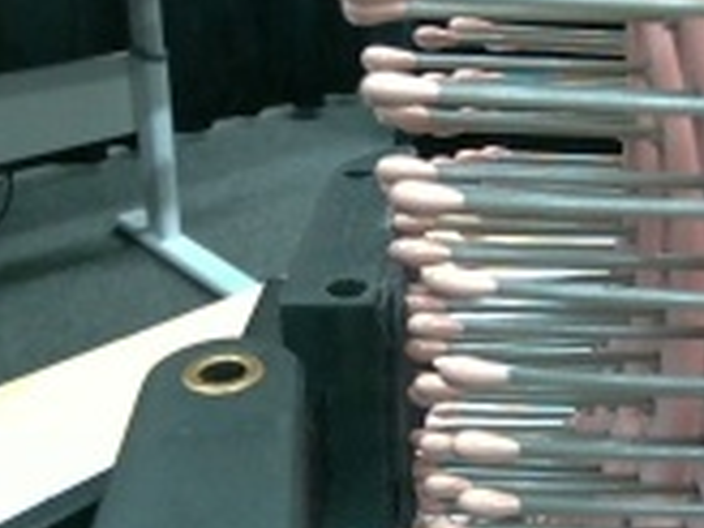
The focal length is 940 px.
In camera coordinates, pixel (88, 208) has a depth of 212.1 cm.
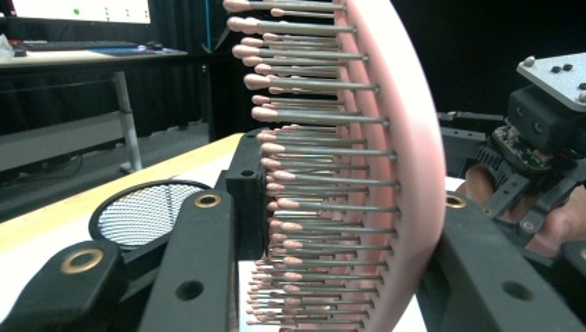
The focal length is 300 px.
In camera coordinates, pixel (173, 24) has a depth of 218.9 cm.
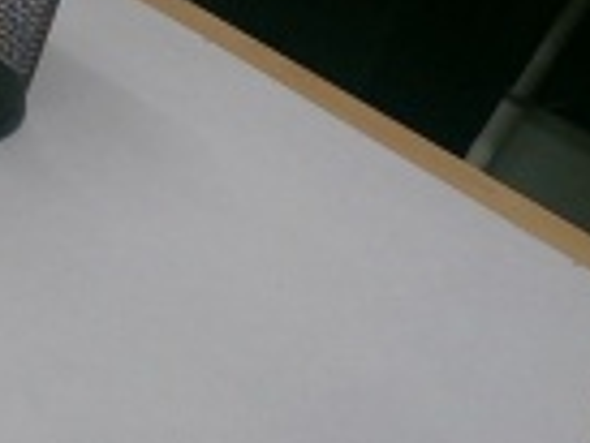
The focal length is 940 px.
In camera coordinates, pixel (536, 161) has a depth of 178.6 cm.
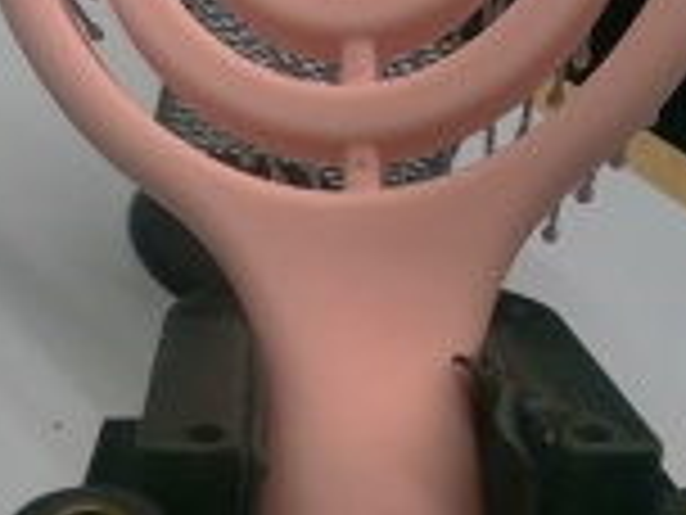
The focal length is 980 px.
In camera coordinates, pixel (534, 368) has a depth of 8.7 cm.
